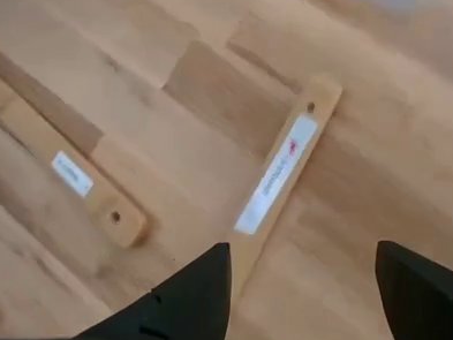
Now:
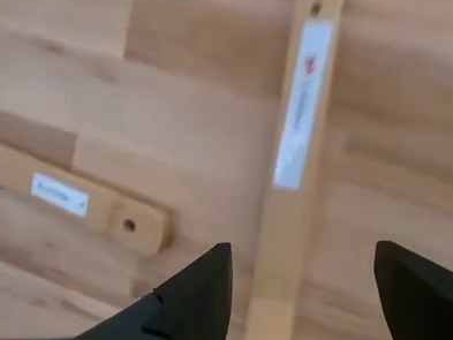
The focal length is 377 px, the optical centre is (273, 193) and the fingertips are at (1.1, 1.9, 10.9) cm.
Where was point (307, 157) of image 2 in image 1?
[267, 215]
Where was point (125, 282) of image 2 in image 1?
[93, 261]
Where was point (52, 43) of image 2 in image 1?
[111, 59]
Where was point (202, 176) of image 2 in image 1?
[185, 199]
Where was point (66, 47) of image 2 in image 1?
[120, 66]
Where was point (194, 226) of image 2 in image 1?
[165, 236]
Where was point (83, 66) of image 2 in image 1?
[129, 83]
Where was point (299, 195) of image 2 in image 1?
[251, 240]
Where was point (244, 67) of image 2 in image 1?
[247, 129]
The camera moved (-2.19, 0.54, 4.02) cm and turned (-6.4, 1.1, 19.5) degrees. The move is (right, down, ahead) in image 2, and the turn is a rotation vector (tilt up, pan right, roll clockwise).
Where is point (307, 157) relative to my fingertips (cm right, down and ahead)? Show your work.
Same point in image 1: (267, 215)
Lens distortion: small
With the camera's turn undone = (267, 215) rotated by (6.4, -1.1, -19.5) degrees = (260, 176)
Parallax in x = 260 - 307 = -47 px
Pixels from centre = 260 - 273 = -13 px
Depth = (focal length * move right - pixels from centre * move ahead) / parallax = (377 * (-2.19) - (-13) * 4.02) / (-47) = (-825.63 - (-52.26)) / (-47) = -773.37 / (-47) = 16.5 cm
Right of the camera = (x - centre x) * depth / focal length = (307 - 273) * 16.5 / 377 = 1.5 cm
Down from the camera = (y - centre y) * depth / focal length = (157 - 193) * 16.5 / 377 = -1.6 cm
Offset = (right, down, depth) - fingertips = (1.5, -1.6, 16.5) - (1.1, 1.9, 10.9) = (0.4, -3.5, 5.6) cm
Between the fingers? no
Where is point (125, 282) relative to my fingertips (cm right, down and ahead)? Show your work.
Same point in image 1: (93, 261)
Lens distortion: small, but the parallax is too slight for a reliable depth
Depth by eye: about 21.0 cm
Right of the camera = (x - centre x) * depth / focal length = (125 - 273) * 21.0 / 377 = -8.2 cm
Down from the camera = (y - centre y) * depth / focal length = (282 - 193) * 21.0 / 377 = 5.0 cm
Offset = (right, down, depth) - fingertips = (-8.2, 5.0, 21.0) - (1.1, 1.9, 10.9) = (-9.3, 3.1, 10.1) cm
Between the fingers? no
